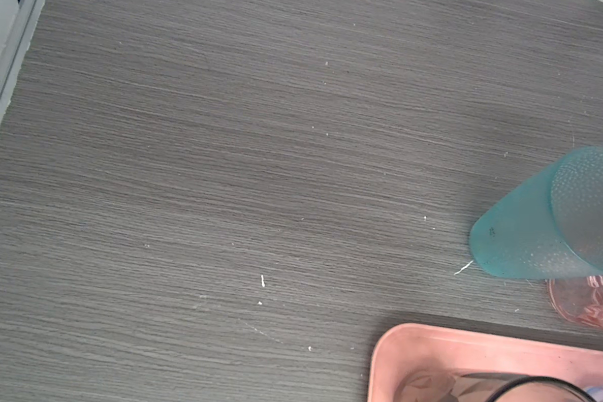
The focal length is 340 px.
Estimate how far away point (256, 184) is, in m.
0.312
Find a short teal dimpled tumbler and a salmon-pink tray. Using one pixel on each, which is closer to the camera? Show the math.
Short teal dimpled tumbler: pixel (573, 224), depth ≈ 21.4 cm
Salmon-pink tray: pixel (414, 346), depth ≈ 29.8 cm
Depths: 21.4 < 29.8
Answer: short teal dimpled tumbler
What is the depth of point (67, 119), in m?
0.304
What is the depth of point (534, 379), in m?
0.163
